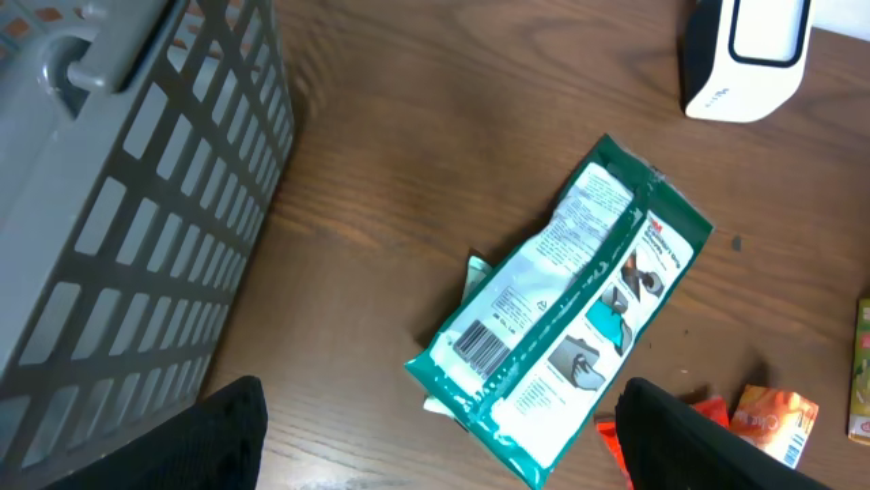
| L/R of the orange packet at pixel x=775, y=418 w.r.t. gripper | right |
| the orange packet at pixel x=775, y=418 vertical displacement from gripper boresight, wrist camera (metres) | down 0.206 |
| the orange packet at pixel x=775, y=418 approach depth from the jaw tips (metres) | 0.183 |
